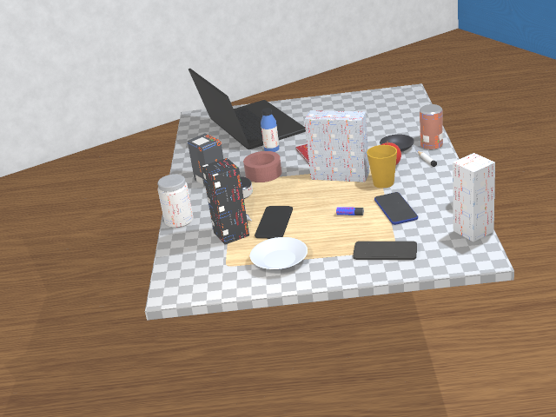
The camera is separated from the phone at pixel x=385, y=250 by 2.0m.
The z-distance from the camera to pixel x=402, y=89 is 2.9m.
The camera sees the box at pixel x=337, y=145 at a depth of 2.3m.
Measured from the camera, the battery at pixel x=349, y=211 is 2.2m away.
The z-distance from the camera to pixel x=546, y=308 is 3.1m.
